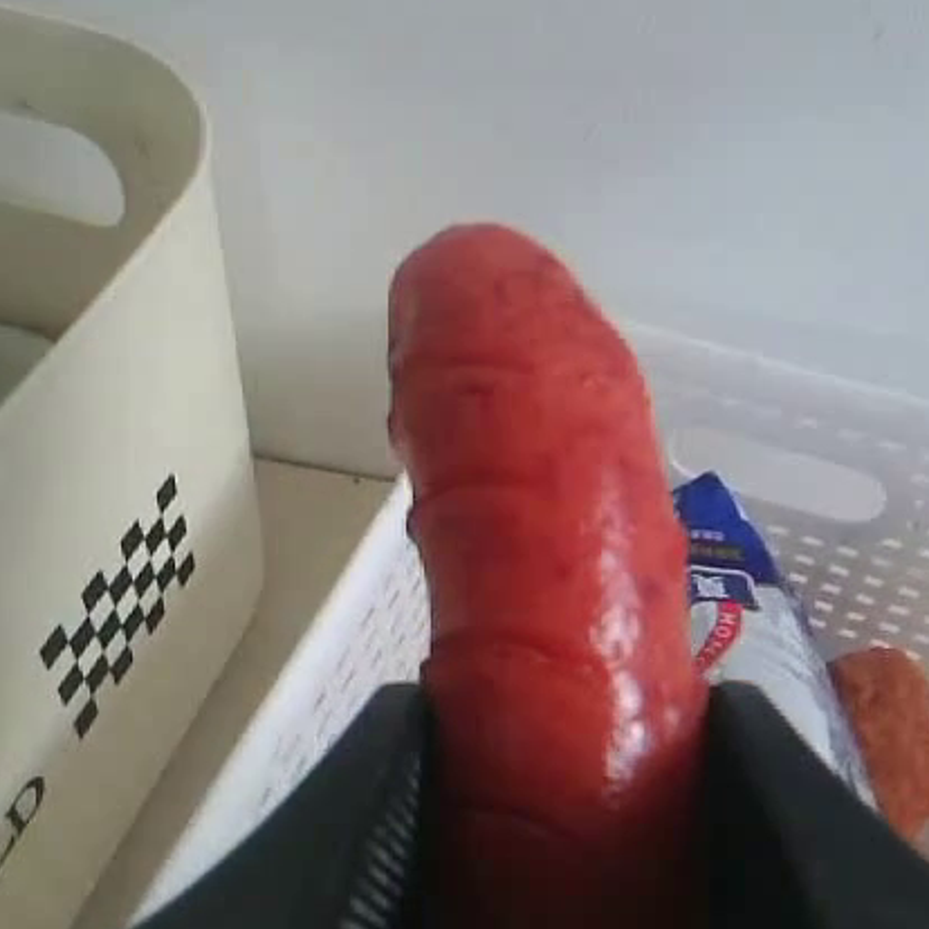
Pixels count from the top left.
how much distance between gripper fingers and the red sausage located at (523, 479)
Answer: Around 3.8 cm, I'd say.
